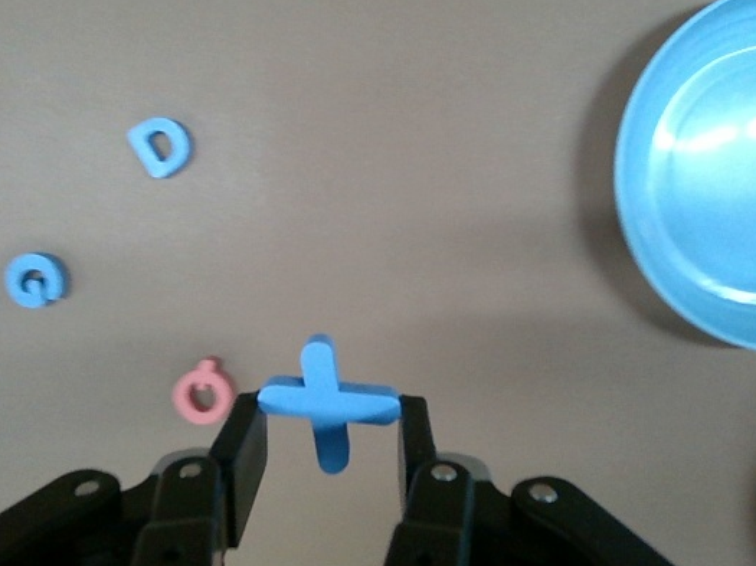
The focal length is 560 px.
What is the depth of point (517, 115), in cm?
31.7
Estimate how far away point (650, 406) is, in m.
0.33
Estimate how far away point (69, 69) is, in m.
0.32
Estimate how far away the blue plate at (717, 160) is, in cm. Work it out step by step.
True size ≈ 17.6 cm
Edges: (718, 0), (718, 337)
Size in the image = 337 - 0 = 337 px
Depth = focal length * true size / size in the image = 560 * 17.6 / 337 = 29.2 cm
